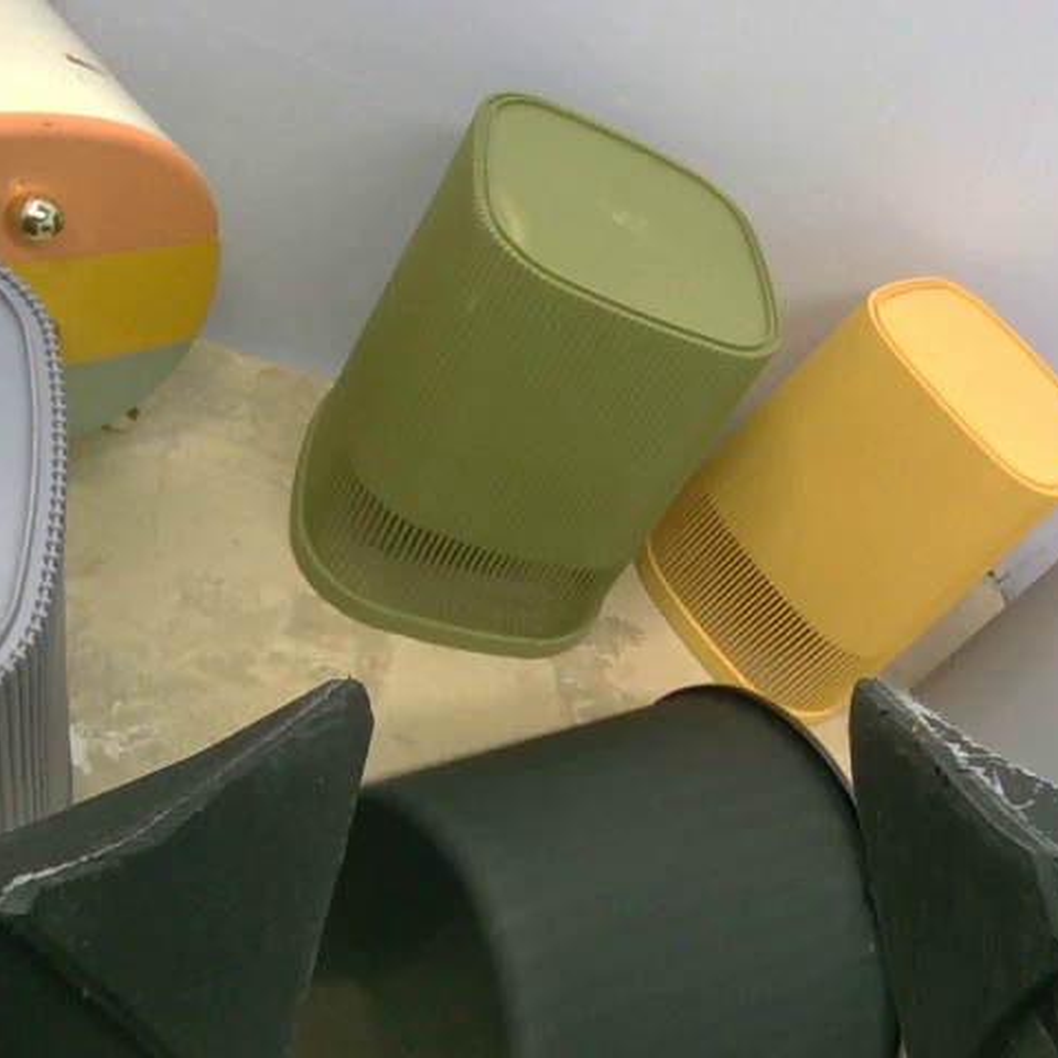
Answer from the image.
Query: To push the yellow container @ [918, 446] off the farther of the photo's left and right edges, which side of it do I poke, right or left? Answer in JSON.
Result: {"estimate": "right"}
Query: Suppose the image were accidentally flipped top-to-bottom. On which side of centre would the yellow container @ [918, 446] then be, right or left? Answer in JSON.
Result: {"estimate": "right"}
